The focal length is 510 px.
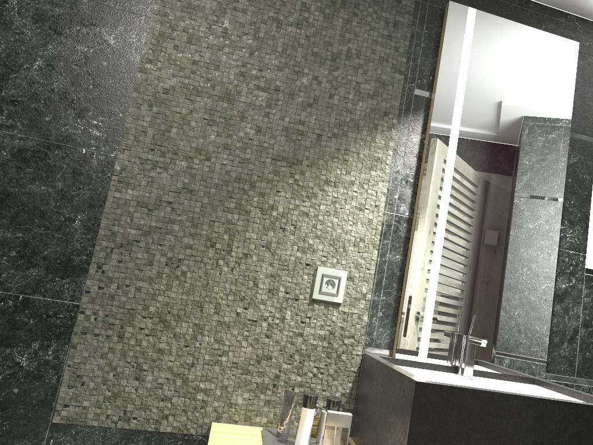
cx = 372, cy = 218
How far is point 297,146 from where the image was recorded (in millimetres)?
2057

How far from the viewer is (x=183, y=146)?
194 cm

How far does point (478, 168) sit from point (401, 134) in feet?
1.21

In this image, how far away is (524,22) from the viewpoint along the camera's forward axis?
242 cm

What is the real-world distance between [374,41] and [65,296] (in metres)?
1.57

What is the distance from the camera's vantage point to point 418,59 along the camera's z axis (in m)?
2.25

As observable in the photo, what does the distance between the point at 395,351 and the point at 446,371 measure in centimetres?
23

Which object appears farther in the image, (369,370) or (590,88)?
(590,88)

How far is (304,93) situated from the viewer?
82.4 inches

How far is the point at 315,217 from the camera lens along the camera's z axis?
80.4 inches

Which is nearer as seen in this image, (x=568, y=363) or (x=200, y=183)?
(x=200, y=183)

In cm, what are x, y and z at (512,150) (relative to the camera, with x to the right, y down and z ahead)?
(62, -30, 226)

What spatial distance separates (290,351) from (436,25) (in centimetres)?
155

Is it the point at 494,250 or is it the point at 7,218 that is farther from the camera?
the point at 494,250

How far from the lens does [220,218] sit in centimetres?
195

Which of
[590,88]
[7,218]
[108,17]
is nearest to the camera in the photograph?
[7,218]

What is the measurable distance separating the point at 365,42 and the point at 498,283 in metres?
1.18

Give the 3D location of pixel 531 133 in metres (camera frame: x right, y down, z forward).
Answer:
(0.72, -0.39, 2.30)

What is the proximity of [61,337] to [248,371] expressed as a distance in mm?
655

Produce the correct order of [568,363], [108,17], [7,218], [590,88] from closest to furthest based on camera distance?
[7,218]
[108,17]
[568,363]
[590,88]

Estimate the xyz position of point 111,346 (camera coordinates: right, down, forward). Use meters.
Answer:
(-0.93, 0.45, 1.80)

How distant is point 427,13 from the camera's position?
2.29m

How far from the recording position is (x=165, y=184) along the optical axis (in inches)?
75.2
